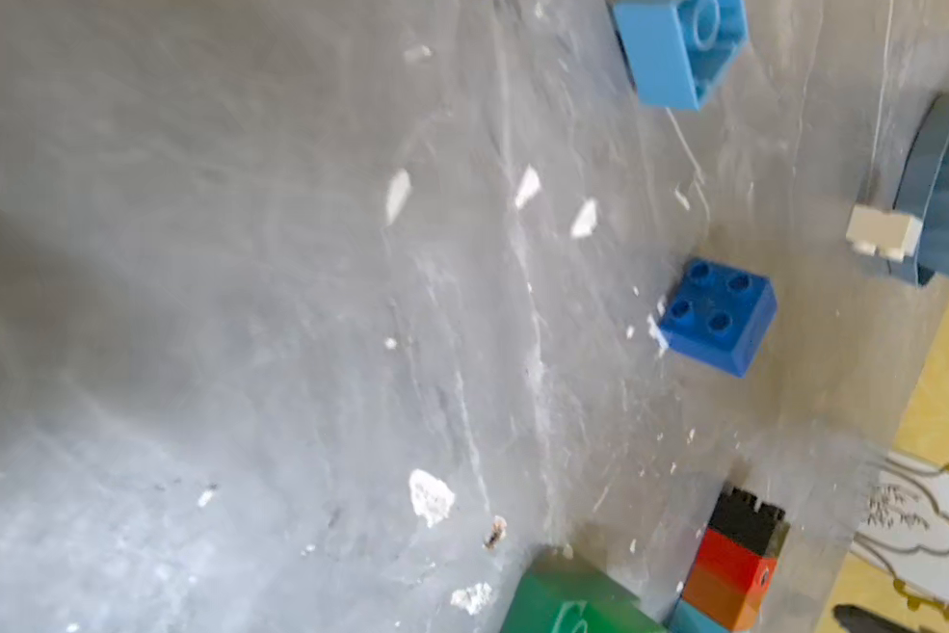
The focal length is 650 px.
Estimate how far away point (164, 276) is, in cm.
11.3
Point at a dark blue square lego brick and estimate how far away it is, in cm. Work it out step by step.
Pixel: (721, 309)
Edge pixels: (672, 294), (765, 333)
Size in pixels = sqrt((765 - 672)**2 + (333 - 294)**2) = 101 px
Actual size ~ 3.6 cm
Depth = focal length * actual size / size in pixels = 650 * 3.6 / 101 = 23.2 cm
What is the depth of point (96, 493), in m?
0.115
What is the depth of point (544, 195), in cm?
18.1
